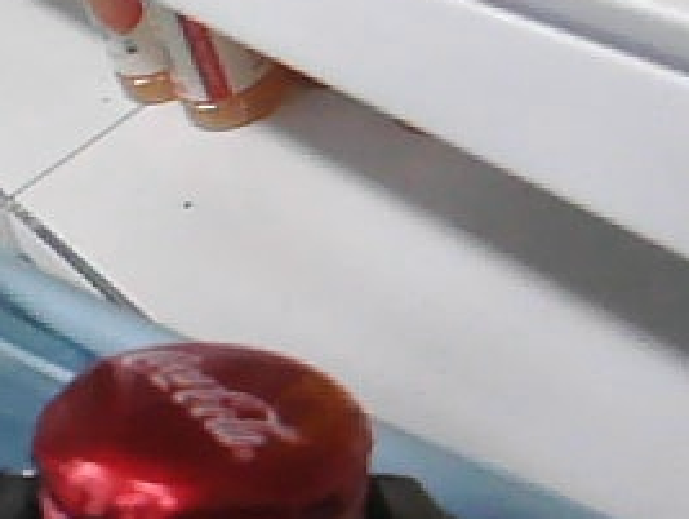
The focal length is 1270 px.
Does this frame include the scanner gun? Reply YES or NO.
NO.
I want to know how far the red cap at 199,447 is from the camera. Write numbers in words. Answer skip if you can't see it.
Ten centimetres.
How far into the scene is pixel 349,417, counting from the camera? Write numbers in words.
Ten centimetres.
